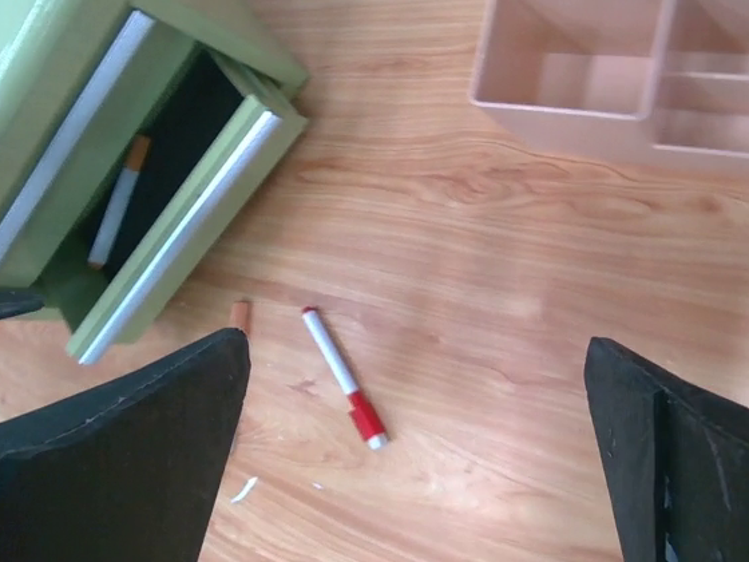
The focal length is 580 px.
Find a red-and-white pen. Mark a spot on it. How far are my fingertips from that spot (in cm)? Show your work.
Where the fingertips would meet: pixel (413, 344), depth: about 14.9 cm
Red-and-white pen: pixel (365, 419), depth: about 38.3 cm
Forward = object depth - fingertip depth = 38.3 - 14.9 = 23.4 cm
Right of the fingertips: about -4.1 cm
Down from the fingertips: about 7.8 cm
Distance = sqrt(forward^2 + right^2 + down^2) = sqrt(23.4^2 + (-4.1)^2 + 7.8^2) = 25.0 cm
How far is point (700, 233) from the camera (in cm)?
31.1
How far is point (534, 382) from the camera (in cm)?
34.6
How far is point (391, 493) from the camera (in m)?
0.384
